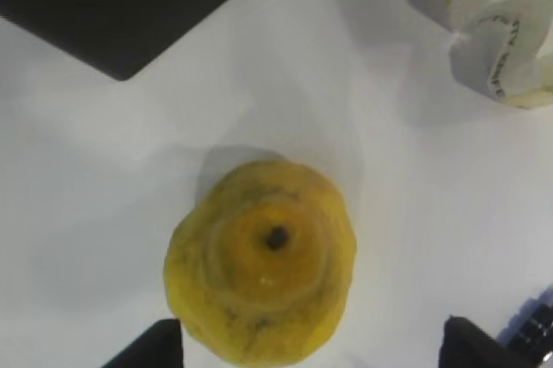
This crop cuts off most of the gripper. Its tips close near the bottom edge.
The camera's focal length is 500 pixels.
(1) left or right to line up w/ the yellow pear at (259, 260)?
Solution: left
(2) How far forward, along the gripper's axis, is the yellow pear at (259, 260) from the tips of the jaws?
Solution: 15 mm
